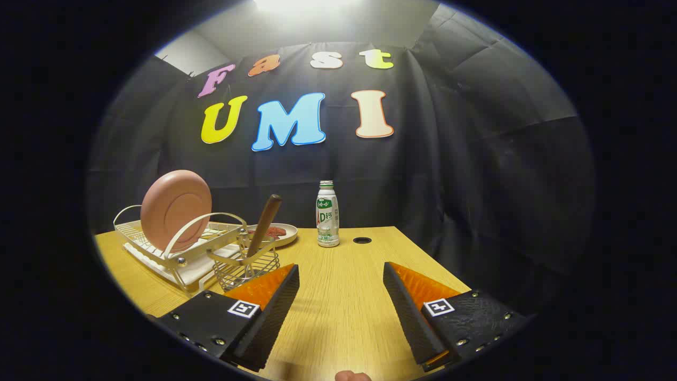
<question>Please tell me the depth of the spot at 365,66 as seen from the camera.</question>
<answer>The spot at 365,66 appears at a camera distance of 70.7 cm.</answer>
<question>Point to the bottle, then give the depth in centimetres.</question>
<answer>327,214, 43.5 cm</answer>
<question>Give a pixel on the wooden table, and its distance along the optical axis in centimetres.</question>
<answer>348,297, 20.5 cm</answer>
